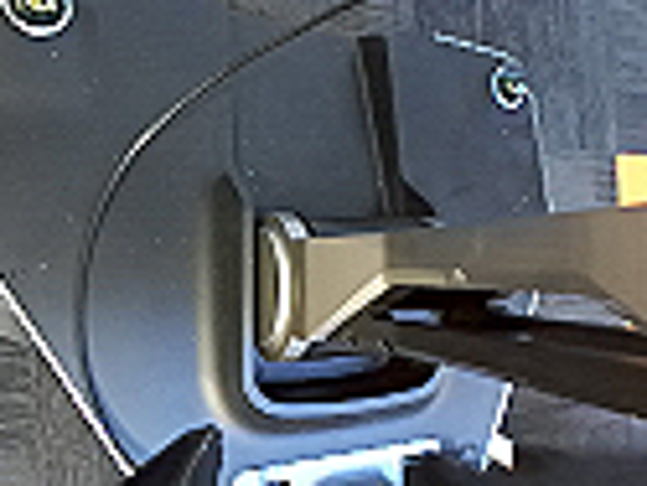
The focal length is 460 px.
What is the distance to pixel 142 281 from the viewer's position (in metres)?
0.377

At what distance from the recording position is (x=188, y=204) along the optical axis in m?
0.410

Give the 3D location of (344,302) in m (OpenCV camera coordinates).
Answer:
(0.013, 0.038, 0.300)

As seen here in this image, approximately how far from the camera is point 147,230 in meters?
0.388

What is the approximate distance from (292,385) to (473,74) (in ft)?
1.468

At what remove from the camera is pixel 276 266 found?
0.357 meters

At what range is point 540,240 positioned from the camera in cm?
19.8

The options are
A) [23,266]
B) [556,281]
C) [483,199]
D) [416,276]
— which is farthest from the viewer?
[483,199]

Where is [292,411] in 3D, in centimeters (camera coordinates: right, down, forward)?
(-2.7, 14.6, 39.7)

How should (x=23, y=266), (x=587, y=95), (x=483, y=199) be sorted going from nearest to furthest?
(x=23, y=266)
(x=483, y=199)
(x=587, y=95)

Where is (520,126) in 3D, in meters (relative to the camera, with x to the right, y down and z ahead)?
(0.254, -0.151, 0.639)

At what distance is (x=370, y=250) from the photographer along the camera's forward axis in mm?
282

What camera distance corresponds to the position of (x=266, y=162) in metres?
0.486

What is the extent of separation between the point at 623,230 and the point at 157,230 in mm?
331

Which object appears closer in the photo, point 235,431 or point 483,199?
point 235,431

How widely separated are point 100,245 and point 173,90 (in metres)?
0.162

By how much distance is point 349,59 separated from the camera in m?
0.586

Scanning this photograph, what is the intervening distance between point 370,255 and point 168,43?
302 millimetres

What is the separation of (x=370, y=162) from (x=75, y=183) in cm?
32.2

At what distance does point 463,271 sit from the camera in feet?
0.756

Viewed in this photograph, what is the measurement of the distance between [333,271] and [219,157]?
0.192m

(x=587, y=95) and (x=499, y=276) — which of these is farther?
(x=587, y=95)

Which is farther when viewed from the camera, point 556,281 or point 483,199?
point 483,199
